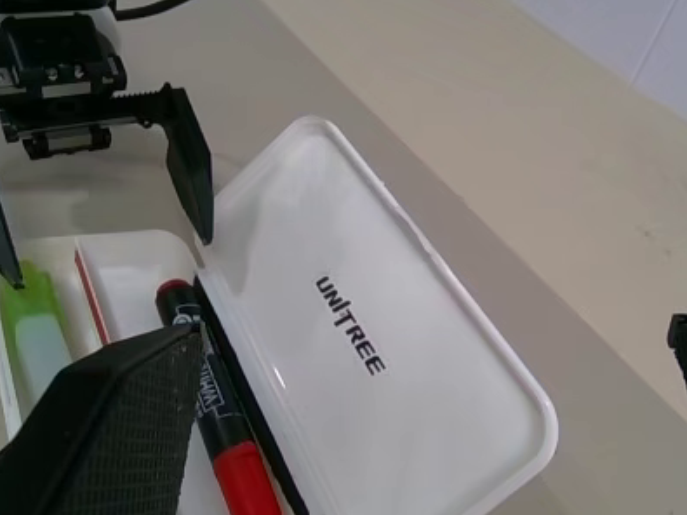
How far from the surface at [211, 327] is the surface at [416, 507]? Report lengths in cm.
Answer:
12.0 cm or so.
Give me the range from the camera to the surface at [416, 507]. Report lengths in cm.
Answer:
Its depth is about 23.0 cm.
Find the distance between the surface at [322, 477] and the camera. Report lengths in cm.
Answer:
It's 25.1 cm away.
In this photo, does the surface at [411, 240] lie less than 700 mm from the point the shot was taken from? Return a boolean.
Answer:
true
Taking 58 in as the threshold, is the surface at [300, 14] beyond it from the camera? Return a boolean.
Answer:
false
